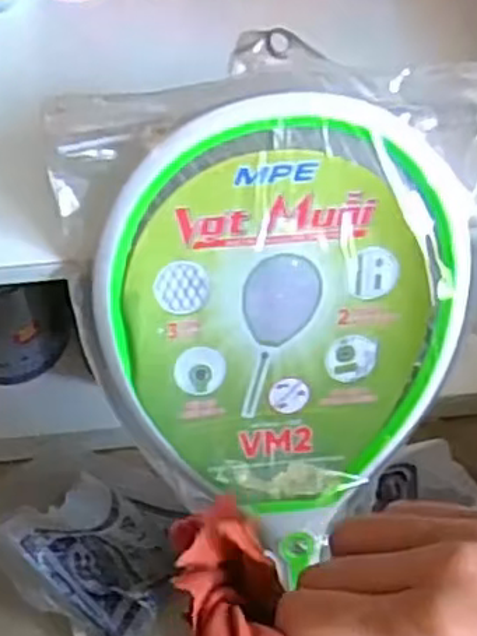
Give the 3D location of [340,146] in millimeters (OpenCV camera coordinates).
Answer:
(57, -96, 482)

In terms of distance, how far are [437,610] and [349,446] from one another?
0.34m

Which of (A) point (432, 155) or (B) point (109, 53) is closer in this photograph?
(A) point (432, 155)

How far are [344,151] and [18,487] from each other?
40.7 centimetres

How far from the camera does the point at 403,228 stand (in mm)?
507

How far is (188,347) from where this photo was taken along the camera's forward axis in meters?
0.52

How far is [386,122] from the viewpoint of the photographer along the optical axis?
0.48 meters

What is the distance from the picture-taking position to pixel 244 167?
483mm

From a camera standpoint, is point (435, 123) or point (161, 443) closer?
point (435, 123)

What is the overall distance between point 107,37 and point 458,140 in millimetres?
283

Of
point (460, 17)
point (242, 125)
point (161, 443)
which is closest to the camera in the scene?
point (242, 125)

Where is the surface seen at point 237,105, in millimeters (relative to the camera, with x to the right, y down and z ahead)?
(-2, -117, 471)

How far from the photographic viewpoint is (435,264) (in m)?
0.52

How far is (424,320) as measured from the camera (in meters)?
0.53

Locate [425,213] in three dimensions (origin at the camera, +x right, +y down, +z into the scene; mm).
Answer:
(110, -61, 502)

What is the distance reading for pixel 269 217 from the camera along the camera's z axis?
19.37 inches

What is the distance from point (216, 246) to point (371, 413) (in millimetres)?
161

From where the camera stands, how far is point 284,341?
0.53m

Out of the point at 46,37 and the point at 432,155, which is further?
the point at 46,37

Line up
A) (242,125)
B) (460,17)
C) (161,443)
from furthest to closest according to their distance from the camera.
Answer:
1. (460,17)
2. (161,443)
3. (242,125)

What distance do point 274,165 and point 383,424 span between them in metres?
0.19

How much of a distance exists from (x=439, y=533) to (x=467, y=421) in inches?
24.33

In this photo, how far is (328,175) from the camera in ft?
1.61
